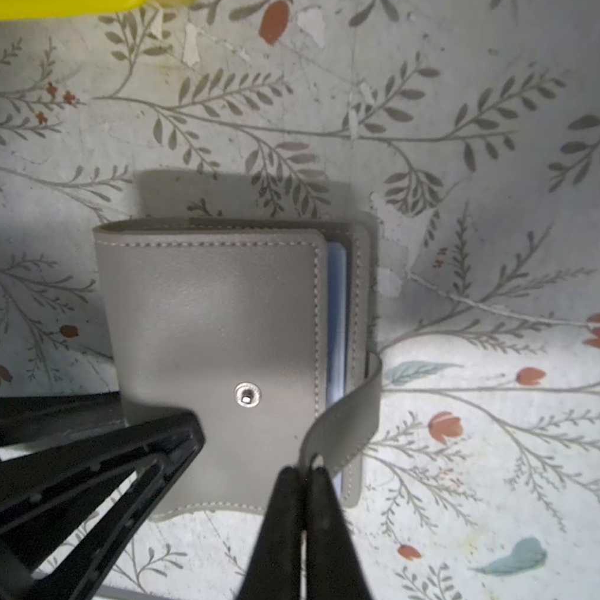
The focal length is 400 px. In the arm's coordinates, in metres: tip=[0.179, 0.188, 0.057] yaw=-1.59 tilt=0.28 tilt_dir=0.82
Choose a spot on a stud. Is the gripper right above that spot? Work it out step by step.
Stud: pixel (248, 394)
Spot straight below the gripper: (324, 404)
Offset right in the image ~ -0.025 m
Offset up in the image ~ 0.001 m
Image right, in the arm's axes = (cos(yaw), sin(yaw)) = (cos(-1.59), sin(-1.59)) = (-0.019, -1.000)
Image up, in the arm's axes = (-sin(yaw), cos(yaw)) = (1.000, -0.019)
Move = offset right * image right + offset up * image up = -0.025 * (-0.019, -1.000) + 0.001 * (1.000, -0.019) = (0.001, 0.025) m
Target = tip + move = (0.179, 0.188) + (0.001, 0.025) = (0.180, 0.213) m
Distance to move = sqrt(0.001**2 + 0.025**2) = 0.025 m
Lined up (within 0.02 m)? 0.025 >= 0.02, so no
